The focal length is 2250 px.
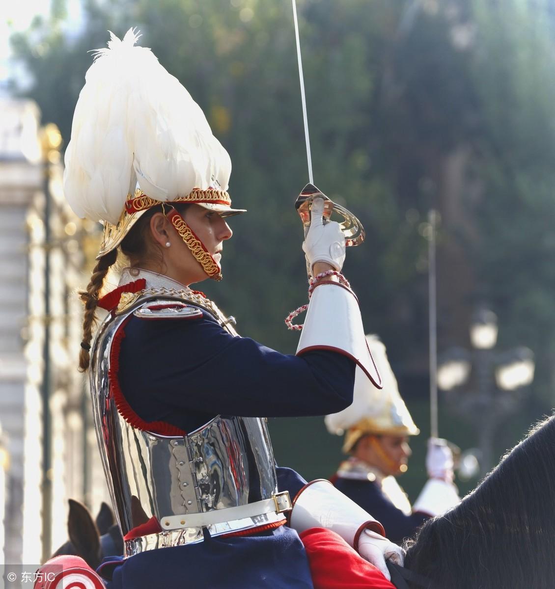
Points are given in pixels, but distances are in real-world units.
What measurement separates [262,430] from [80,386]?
138ft

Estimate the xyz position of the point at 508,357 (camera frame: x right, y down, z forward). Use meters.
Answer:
(3.06, 0.83, 29.86)

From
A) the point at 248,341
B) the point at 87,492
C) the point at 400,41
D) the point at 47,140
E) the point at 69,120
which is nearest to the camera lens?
the point at 248,341

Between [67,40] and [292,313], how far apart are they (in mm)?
59699

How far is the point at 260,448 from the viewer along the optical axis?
6.30m

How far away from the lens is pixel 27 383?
32781 mm

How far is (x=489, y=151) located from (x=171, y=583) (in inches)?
2533

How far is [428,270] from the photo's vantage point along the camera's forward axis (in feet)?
220

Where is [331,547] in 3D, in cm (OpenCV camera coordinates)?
(16, 73, 648)

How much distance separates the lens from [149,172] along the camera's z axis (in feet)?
21.4

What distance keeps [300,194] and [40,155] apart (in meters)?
30.3

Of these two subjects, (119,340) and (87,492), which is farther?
(87,492)

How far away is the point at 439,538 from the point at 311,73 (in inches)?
2186

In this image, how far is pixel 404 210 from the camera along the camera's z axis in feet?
236

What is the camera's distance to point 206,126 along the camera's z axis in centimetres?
689

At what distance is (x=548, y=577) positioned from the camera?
6.32 m

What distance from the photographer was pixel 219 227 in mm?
6762

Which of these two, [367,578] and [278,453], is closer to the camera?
[367,578]

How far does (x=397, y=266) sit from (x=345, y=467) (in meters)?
51.5

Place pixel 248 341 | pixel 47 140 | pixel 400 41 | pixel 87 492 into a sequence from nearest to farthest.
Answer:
pixel 248 341 < pixel 47 140 < pixel 87 492 < pixel 400 41

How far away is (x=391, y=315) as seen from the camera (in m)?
69.6

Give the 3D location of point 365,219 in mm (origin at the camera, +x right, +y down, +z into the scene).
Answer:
(2450, -2107, 62969)

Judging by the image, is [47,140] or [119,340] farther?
[47,140]
